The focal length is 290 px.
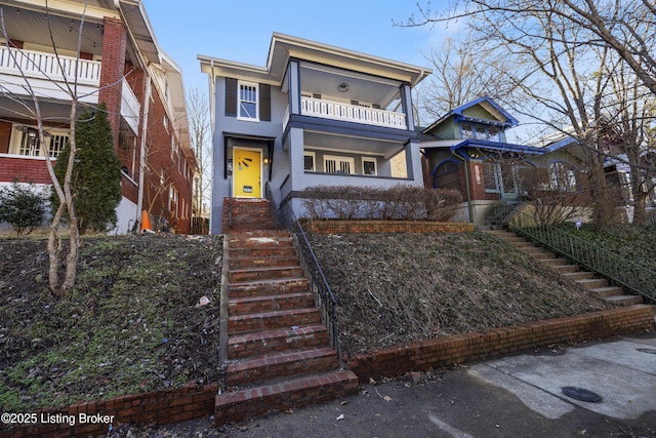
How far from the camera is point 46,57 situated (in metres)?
8.93

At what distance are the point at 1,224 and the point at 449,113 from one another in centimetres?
1698

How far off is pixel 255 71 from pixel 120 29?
177 inches

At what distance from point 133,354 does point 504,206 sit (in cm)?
1315

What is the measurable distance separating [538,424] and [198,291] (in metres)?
4.64

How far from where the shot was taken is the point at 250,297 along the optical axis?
456cm

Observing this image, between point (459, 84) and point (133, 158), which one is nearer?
point (133, 158)

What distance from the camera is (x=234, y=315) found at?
166 inches

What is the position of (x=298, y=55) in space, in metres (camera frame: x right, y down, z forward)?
(-1.10, -6.12, 10.86)

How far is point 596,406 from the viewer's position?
3174mm

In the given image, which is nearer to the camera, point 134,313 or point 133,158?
point 134,313

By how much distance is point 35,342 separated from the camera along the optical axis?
3.49 meters

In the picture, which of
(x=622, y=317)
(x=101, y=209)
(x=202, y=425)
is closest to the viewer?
(x=202, y=425)

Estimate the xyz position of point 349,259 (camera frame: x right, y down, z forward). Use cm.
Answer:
(44, 83, 602)

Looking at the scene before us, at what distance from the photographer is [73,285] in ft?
14.1

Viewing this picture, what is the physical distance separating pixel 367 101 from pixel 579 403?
1323 cm

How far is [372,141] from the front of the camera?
12.2 m

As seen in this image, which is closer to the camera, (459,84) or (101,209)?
(101,209)

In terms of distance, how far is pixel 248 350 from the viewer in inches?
146

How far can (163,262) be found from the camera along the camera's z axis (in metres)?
5.26

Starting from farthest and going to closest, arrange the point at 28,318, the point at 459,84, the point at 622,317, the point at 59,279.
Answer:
1. the point at 459,84
2. the point at 622,317
3. the point at 59,279
4. the point at 28,318

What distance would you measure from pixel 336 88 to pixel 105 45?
828 centimetres

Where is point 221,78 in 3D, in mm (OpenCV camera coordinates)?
(-4308, -5703, 11742)
